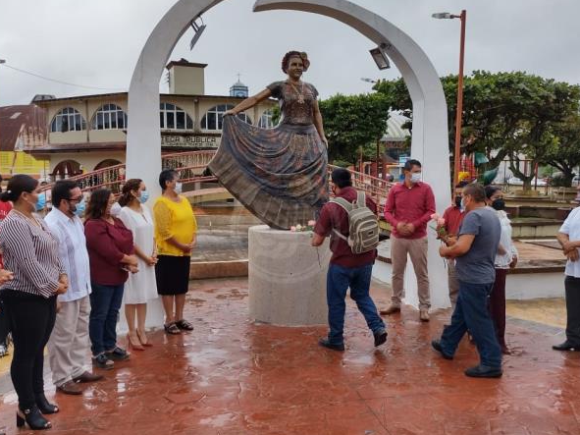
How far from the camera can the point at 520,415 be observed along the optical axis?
3663 mm

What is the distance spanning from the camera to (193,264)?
8.63m

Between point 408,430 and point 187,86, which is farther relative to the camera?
point 187,86

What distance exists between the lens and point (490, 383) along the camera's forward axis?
4299 millimetres

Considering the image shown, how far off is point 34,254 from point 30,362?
735 mm

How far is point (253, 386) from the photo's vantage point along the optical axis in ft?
13.7

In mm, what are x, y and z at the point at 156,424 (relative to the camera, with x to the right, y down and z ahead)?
(-885, 1374, 3503)

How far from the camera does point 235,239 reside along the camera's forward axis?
44.7ft

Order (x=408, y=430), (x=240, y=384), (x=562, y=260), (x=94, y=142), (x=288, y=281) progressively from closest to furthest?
(x=408, y=430)
(x=240, y=384)
(x=288, y=281)
(x=562, y=260)
(x=94, y=142)

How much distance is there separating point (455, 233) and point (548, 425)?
2485mm

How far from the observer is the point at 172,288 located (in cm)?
555

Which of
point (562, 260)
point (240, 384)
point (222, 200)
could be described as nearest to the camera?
point (240, 384)

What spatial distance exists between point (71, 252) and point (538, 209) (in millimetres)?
17765

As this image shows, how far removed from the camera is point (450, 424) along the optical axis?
3.52 m

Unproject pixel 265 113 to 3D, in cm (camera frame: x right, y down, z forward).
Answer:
(-157, -665, 3428)

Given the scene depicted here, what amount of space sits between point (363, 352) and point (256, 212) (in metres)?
2.04

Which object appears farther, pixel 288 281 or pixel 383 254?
pixel 383 254

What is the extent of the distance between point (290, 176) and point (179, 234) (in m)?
1.54

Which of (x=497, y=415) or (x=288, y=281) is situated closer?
(x=497, y=415)

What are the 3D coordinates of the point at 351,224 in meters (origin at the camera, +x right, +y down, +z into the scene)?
(0.56, 0.06, 4.82)

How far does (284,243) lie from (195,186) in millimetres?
23768

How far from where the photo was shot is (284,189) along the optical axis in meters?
6.21

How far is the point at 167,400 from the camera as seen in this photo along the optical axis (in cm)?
392
